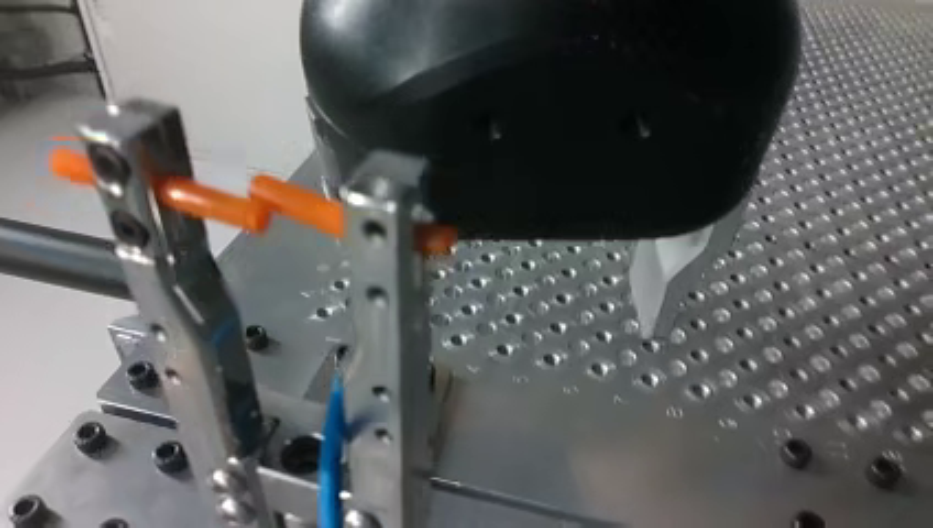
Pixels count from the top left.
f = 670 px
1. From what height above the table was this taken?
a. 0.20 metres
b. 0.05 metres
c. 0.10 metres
a
